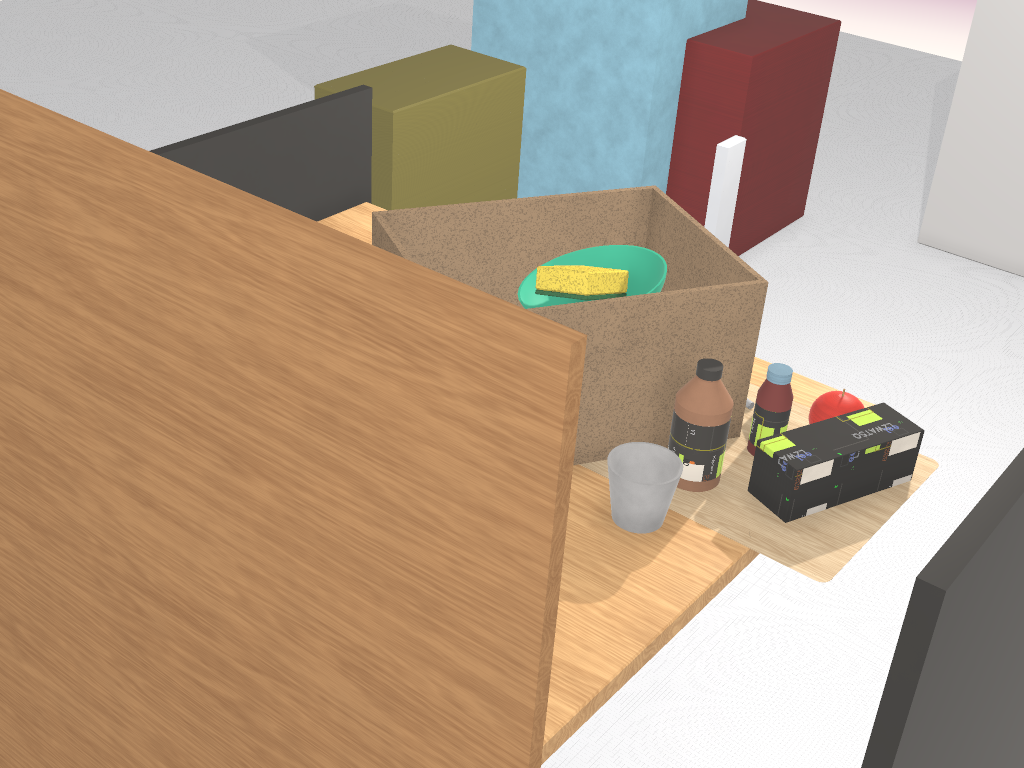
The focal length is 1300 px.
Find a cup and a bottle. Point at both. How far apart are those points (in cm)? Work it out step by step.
Cup: at (637, 498), depth ~ 143.1 cm
Bottle: at (772, 405), depth ~ 157.0 cm
Offset across the image ~ 20.3 cm
Depth offset = 157.0 - 143.1 = 13.9 cm
Distance = sqrt(offset across the image**2 + depth offset**2) = sqrt(20.3**2 + 13.9**2) = 24.6 cm
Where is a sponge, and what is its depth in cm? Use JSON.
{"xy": [581, 282], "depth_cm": 158.2}
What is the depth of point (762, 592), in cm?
255.1
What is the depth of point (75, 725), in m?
1.75
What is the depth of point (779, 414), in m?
1.58
